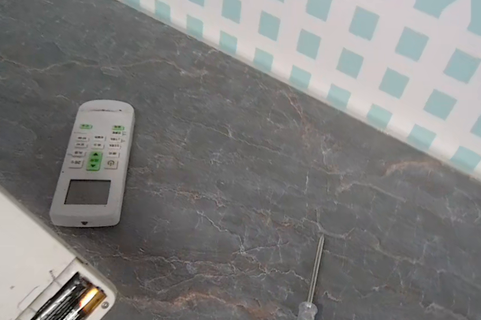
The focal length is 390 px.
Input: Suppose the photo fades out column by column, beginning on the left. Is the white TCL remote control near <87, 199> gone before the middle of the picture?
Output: yes
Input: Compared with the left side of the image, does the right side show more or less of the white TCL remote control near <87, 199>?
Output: less
